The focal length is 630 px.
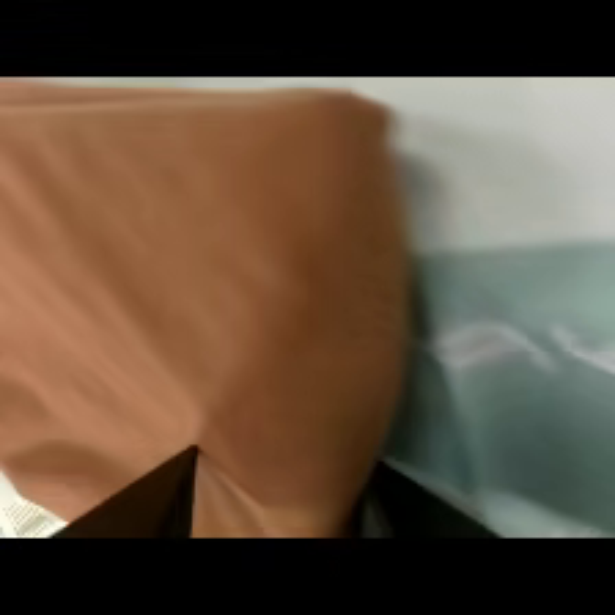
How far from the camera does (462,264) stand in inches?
4.64

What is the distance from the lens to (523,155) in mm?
99

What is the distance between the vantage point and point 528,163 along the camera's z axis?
0.100m

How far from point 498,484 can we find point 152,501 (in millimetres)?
79

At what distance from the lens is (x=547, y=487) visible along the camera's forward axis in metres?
0.130

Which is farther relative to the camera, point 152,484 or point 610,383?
point 152,484

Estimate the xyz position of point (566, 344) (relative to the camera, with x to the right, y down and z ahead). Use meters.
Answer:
(0.053, 0.001, 0.111)

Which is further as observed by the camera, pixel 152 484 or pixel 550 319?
pixel 152 484

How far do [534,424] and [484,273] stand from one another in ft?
0.109

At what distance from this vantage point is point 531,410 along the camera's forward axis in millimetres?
123

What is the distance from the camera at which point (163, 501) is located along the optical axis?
0.497ft

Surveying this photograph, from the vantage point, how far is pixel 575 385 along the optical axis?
114 mm

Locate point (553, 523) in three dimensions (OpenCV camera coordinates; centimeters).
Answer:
(6.0, 3.8, 13.3)

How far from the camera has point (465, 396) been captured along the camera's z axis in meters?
0.134

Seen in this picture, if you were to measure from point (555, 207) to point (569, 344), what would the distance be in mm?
25

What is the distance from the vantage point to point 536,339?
0.114 meters

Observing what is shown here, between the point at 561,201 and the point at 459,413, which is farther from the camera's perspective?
the point at 459,413

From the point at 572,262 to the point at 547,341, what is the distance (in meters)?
0.017

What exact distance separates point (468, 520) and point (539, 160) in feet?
0.260

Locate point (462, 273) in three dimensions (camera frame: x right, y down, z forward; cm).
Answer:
(3.7, -1.3, 11.9)
